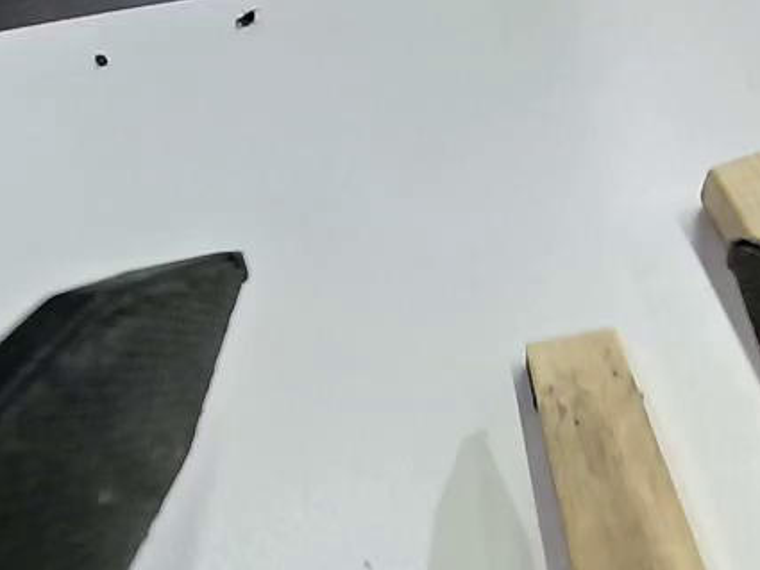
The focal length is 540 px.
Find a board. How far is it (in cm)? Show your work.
Position in the image: (635, 561)
Opposite edges: (559, 507), (671, 483)
Span in the image = √((671 - 559)² + (507 - 483)²) = 115 px
Real span ≈ 2.6 cm
Depth = focal length × real span / span in the image = 540 × 2.6 / 115 = 12.2 cm
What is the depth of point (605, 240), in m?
0.20
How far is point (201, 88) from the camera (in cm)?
31.7
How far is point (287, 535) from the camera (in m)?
0.14
